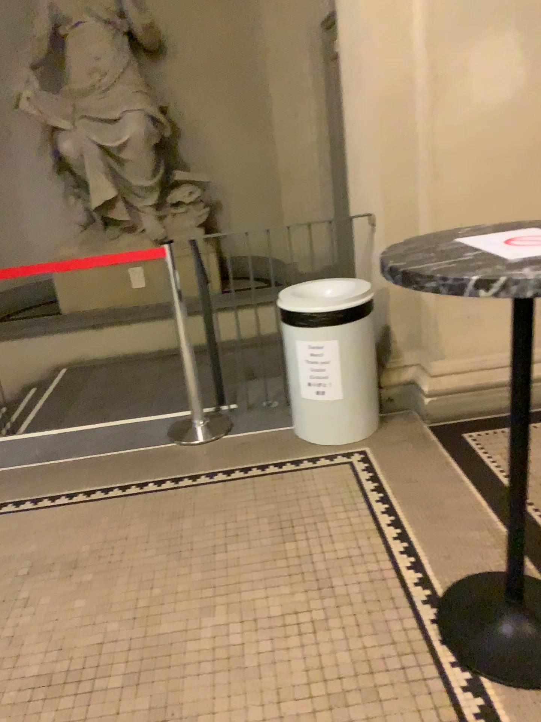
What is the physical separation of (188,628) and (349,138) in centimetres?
224

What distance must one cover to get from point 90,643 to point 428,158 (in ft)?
7.72

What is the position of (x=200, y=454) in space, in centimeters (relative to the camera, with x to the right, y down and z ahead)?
(-34, 50, 296)

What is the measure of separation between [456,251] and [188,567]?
145 cm

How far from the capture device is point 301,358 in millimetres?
2764

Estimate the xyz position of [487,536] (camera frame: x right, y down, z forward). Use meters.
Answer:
(0.77, 0.64, 2.08)

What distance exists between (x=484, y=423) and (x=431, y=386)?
306 millimetres

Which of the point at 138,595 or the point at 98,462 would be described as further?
the point at 98,462

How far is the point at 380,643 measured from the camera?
173 cm

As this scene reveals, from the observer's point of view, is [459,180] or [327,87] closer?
[459,180]

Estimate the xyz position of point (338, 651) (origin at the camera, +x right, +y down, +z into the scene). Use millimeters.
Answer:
(199, 861, 1713)

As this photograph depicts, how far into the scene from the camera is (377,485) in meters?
2.49

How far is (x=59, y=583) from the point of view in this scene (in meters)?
2.14

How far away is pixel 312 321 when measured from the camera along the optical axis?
269 cm

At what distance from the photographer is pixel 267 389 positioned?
3521 mm

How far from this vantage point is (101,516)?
252 centimetres

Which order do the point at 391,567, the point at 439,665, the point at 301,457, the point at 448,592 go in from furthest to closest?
1. the point at 301,457
2. the point at 391,567
3. the point at 448,592
4. the point at 439,665

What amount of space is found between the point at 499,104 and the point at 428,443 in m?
1.53

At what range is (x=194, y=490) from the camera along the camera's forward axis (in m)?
2.64

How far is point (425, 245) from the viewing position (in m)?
1.51

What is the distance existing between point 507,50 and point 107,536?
8.55 ft

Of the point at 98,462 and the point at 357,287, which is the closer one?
the point at 357,287

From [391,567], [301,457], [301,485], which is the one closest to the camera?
[391,567]
